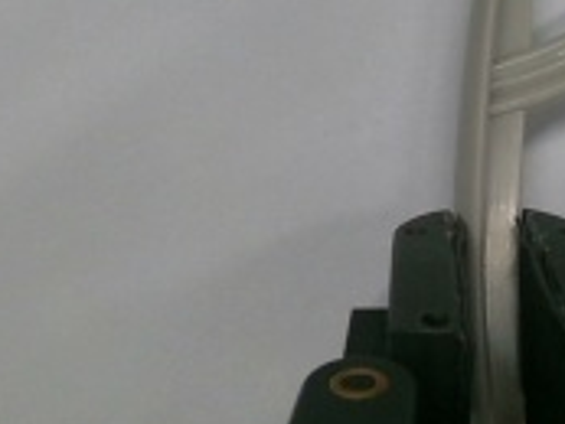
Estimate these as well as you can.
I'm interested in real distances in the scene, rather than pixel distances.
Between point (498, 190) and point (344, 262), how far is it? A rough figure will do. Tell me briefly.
Around 1 inch, point to point.
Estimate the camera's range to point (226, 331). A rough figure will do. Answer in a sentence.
It's about 4 inches away.
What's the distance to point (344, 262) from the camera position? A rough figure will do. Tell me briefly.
Roughly 4 inches from the viewpoint.
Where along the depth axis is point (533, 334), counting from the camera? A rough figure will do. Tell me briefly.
Roughly 3 inches.
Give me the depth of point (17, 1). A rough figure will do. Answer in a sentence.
Point (17, 1) sits about 5 inches away.
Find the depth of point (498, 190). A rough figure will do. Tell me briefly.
Somewhere near 4 inches.
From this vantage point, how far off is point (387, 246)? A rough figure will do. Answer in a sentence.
That's 4 inches.
